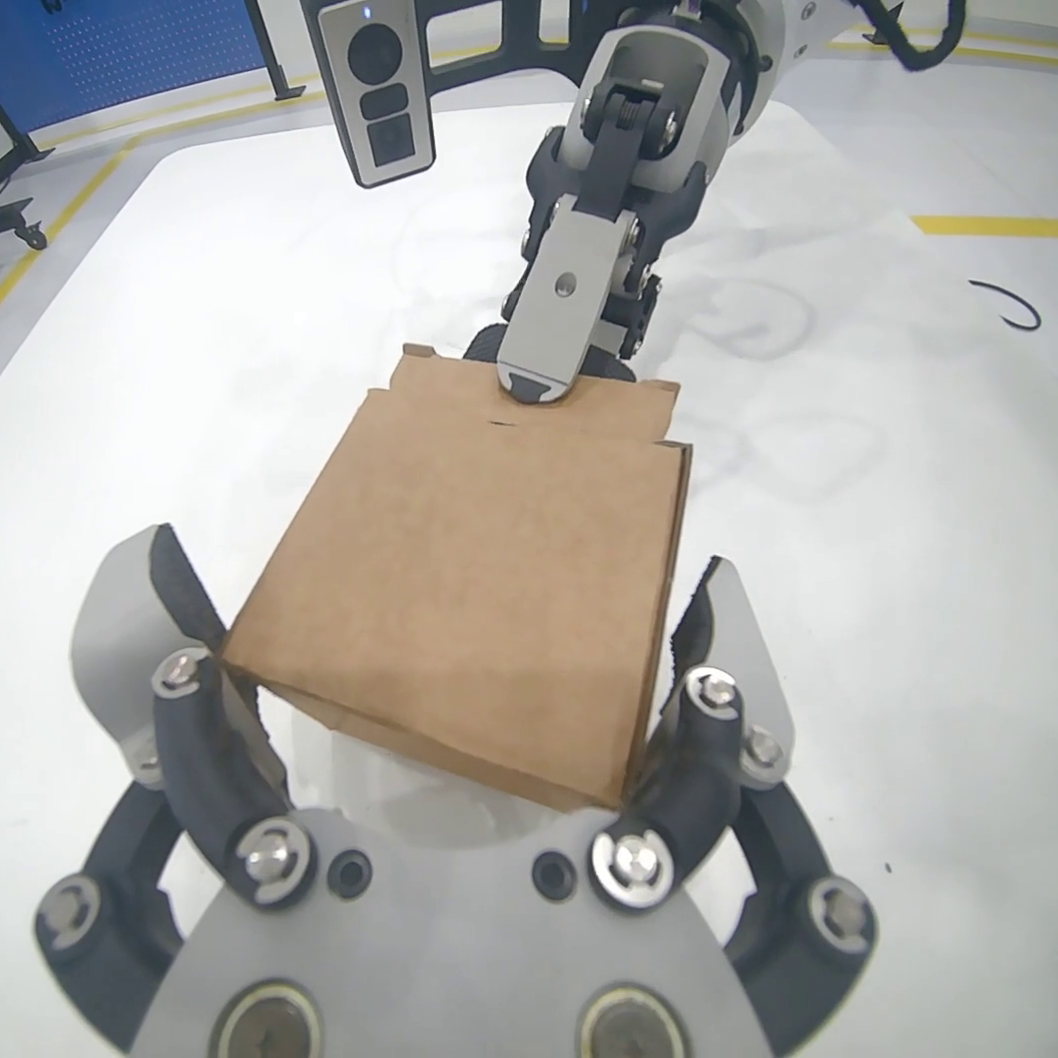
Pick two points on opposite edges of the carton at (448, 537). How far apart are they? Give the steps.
Real span ≈ 8.4 cm
Endpoints: (311, 488), (665, 615)
Apparent span = √((665 - 311)² + (615 - 488)²) = 376 px
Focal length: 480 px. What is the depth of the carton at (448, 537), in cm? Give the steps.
Depth = focal length · real span / apparent span = 480 · 8.4 / 376 = 10.7 cm
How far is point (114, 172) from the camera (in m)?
2.130
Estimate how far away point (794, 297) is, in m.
0.259
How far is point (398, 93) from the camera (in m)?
0.158
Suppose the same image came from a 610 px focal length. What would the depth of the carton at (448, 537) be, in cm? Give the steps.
Depth = focal length · real span / apparent span = 610 · 8.4 / 376 = 13.6 cm
